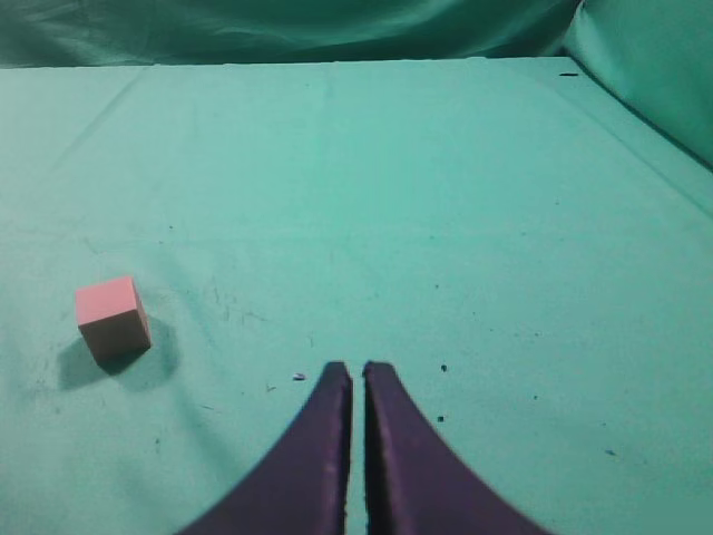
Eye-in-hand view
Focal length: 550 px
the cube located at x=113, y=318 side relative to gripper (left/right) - Left.
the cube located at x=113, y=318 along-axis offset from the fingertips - 153 mm.
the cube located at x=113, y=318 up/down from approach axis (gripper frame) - 81 mm down.
